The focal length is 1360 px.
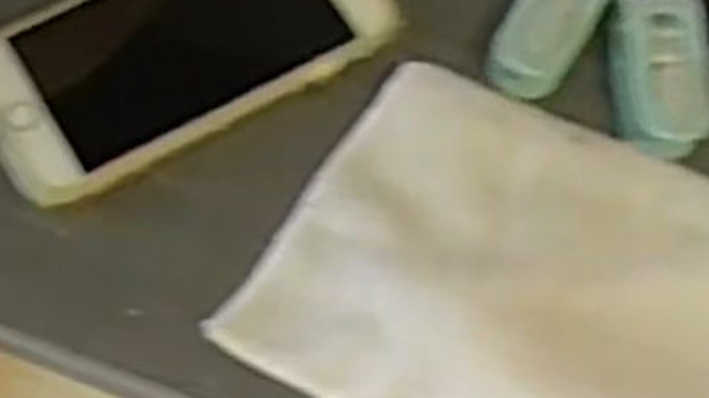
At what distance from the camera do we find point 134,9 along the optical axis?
46.0 centimetres

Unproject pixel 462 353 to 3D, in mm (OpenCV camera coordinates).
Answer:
(32, 45, 405)

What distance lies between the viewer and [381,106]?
44.9 cm

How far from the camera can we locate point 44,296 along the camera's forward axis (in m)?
0.422

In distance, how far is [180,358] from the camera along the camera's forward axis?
1.364 feet

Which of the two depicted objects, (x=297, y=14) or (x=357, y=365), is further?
(x=297, y=14)

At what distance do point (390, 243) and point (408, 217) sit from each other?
0.011 m

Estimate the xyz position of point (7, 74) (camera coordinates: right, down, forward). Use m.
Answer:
(-0.114, -0.041, 0.442)

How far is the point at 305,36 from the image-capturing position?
0.458 metres

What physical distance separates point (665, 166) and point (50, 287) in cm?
19.8

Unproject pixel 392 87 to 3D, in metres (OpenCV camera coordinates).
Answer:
(0.012, -0.037, 0.451)

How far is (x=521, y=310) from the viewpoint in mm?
412

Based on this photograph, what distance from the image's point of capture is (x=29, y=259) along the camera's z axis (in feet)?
1.395

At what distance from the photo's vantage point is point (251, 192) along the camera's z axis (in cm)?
43.9

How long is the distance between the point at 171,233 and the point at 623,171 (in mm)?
144

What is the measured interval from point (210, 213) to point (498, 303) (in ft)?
0.315

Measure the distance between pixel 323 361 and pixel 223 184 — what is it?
0.226 ft

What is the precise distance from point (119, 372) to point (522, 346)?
0.401 feet

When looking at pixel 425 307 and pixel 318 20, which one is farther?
pixel 318 20

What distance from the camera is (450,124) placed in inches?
17.41
